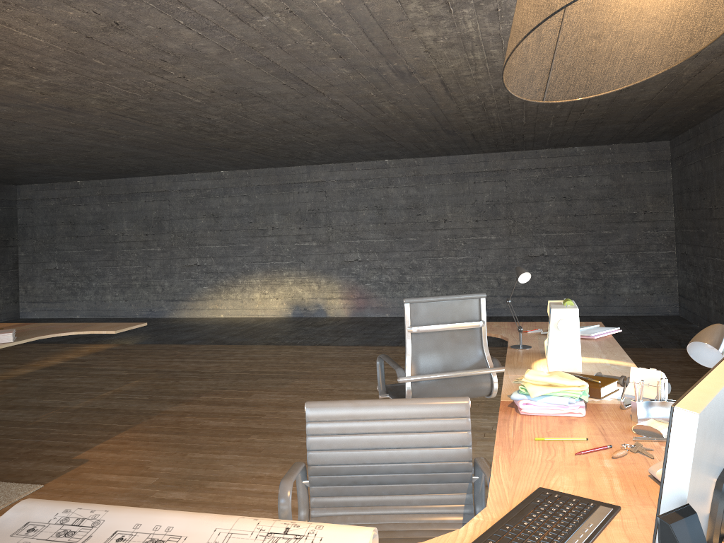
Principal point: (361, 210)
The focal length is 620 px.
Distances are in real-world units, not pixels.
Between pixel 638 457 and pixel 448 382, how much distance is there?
1510 mm

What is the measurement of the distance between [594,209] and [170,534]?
9.19 m

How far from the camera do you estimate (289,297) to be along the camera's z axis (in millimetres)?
10764

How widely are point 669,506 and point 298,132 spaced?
6.63 m

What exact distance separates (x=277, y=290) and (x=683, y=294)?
6355 mm

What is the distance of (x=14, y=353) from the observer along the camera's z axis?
7819 millimetres

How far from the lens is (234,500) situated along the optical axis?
3196mm

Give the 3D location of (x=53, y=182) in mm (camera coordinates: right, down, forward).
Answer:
(-5851, -546, 11832)

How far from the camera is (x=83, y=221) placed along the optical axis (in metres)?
11.8

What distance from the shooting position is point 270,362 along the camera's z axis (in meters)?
6.63

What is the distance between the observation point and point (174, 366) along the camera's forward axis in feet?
21.7

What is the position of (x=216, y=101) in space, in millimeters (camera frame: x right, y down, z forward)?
(-1248, -940, 5359)

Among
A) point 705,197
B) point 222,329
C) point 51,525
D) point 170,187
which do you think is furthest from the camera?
point 170,187

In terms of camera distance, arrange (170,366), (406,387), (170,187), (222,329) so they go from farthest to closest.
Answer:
(170,187) > (222,329) > (170,366) > (406,387)

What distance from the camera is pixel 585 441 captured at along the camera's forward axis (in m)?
1.76

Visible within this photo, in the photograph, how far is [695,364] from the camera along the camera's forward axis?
577cm

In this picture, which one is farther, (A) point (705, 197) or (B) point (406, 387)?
(A) point (705, 197)

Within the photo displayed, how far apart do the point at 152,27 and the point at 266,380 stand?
354cm

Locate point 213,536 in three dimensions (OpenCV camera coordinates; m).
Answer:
(-0.30, 0.66, 1.27)

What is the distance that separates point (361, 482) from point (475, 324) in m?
1.46

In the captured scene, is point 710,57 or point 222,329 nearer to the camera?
point 710,57

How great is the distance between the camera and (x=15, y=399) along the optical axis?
5.46 m

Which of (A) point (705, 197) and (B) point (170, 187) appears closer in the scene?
(A) point (705, 197)
